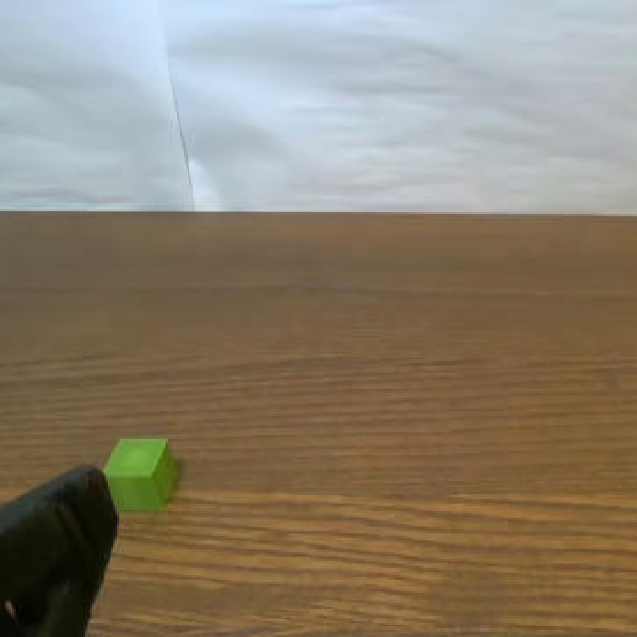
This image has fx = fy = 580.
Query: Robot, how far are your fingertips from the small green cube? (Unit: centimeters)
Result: 23.1
